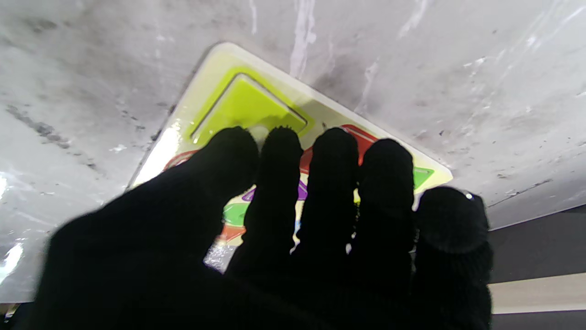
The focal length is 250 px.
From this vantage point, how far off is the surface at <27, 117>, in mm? It's about 103mm away.
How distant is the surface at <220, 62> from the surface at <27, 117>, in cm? It comes to 9.0cm.
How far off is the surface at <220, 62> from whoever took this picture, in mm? About 88mm from the camera.
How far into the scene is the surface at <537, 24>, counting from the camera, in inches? It's about 3.5in away.
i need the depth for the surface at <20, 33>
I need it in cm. It's roughly 7.5cm from the lens.
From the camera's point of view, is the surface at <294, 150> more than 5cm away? Yep
